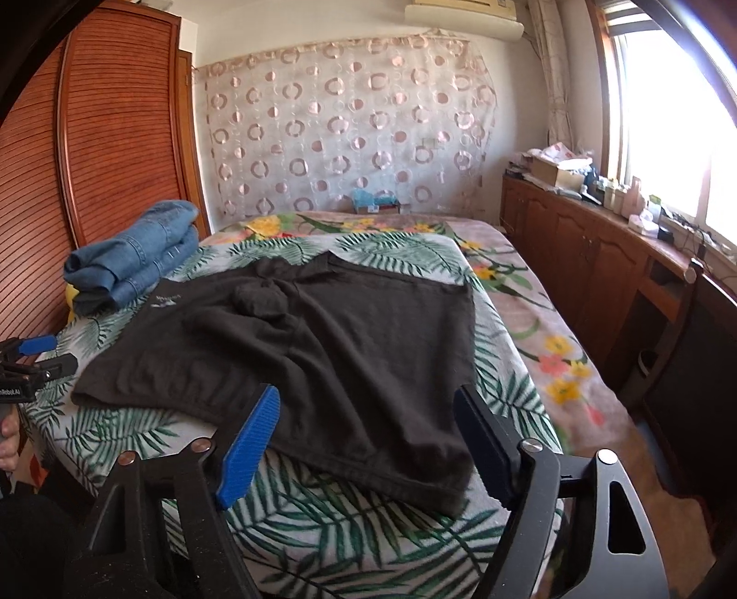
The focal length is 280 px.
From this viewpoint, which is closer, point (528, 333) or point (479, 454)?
point (479, 454)

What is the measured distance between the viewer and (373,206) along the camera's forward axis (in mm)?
1897

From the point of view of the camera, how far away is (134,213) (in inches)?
33.20

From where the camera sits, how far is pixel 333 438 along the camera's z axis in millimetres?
166

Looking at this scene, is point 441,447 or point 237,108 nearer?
point 441,447

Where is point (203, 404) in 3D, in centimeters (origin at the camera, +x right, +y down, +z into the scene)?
(-12.5, 6.7, 19.0)

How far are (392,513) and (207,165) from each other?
2.567 meters

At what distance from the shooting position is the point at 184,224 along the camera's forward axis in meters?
0.473

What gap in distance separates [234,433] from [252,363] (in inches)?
6.25

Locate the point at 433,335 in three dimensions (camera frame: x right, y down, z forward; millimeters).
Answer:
(59, 16, 250)

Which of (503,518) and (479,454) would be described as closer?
(479,454)

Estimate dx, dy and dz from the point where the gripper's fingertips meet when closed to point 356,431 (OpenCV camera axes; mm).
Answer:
(-7, 35, 42)

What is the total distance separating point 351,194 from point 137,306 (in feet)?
6.238

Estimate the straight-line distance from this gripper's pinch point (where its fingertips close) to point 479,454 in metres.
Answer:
0.060

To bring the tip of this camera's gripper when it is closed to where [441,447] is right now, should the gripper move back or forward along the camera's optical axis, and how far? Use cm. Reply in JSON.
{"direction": "forward", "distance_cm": 2.6}

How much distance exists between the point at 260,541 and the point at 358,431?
0.092 m

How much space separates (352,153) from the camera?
5.994 feet

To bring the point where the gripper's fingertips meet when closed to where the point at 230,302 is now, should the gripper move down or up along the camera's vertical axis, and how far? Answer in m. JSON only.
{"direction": "up", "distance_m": 0.054}

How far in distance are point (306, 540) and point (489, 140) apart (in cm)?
227.0

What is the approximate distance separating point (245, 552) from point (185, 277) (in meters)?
0.413

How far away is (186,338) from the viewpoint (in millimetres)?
254

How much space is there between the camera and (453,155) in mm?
1746

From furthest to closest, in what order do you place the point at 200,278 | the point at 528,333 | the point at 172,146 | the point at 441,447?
the point at 172,146, the point at 528,333, the point at 200,278, the point at 441,447

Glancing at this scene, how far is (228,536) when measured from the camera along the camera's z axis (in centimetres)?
4.4

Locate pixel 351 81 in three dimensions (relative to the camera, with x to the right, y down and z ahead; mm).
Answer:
(-101, -1648, 1514)

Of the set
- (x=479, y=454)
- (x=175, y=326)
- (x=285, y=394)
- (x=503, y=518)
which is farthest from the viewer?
(x=175, y=326)

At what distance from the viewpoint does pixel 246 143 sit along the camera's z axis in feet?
5.841
